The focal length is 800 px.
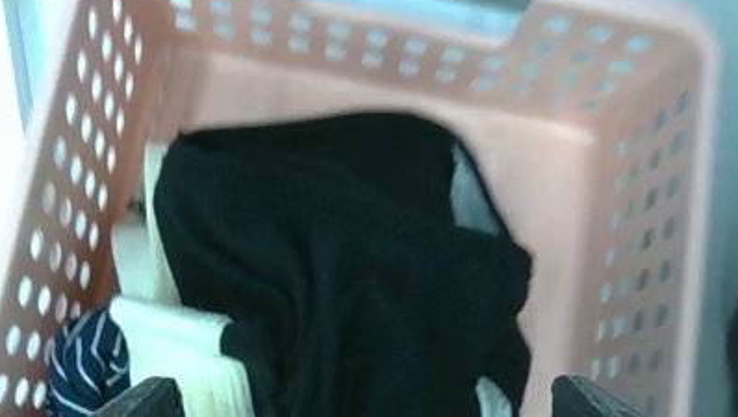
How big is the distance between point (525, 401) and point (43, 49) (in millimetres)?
240

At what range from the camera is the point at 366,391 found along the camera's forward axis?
0.717 feet

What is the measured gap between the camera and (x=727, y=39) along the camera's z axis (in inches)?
14.54

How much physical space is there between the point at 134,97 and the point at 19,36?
6.0 cm

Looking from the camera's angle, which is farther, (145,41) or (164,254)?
(145,41)

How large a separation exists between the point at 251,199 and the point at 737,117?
23.4 cm

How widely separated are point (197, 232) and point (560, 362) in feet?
0.531

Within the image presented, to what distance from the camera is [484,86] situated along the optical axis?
0.324 metres

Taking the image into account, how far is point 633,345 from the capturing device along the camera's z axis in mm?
277

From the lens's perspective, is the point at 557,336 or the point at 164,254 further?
the point at 557,336

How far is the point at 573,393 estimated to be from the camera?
0.133 metres

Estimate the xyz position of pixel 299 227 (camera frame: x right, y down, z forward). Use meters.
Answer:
(-0.020, 0.006, 0.236)

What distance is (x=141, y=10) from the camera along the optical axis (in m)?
0.298

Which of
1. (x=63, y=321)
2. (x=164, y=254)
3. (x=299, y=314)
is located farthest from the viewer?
(x=63, y=321)

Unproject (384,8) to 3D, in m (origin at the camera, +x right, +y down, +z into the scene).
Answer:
(0.006, -0.069, 0.288)

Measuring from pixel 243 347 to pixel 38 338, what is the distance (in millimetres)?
75

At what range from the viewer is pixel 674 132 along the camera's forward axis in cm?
27.9

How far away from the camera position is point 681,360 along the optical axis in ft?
0.805

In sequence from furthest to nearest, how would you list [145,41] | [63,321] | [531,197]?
1. [531,197]
2. [145,41]
3. [63,321]

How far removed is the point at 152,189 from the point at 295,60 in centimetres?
9.1

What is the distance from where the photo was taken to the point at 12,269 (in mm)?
232

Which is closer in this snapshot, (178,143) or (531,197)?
(178,143)

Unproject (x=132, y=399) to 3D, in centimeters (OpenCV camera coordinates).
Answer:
(-3.8, 3.0, 12.5)
